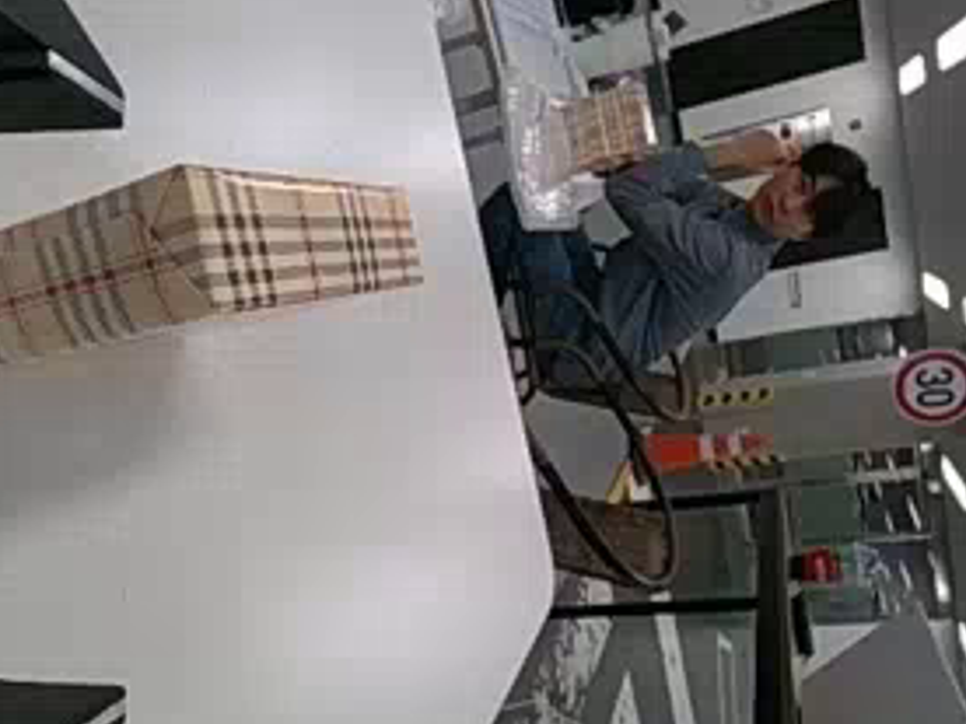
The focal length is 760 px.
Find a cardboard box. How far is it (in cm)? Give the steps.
Position in the image: (204, 243)
Edges: (128, 187), (157, 331)
Size in pixels = √((157 − 128)² + (331 − 187)²) = 147 px
True size ≈ 3.0 cm
Depth = focal length × true size ÷ size in pixels = 760 × 3.0 ÷ 147 = 15.5 cm
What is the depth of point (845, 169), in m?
1.62
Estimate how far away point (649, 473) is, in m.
1.76
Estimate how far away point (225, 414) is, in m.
0.31
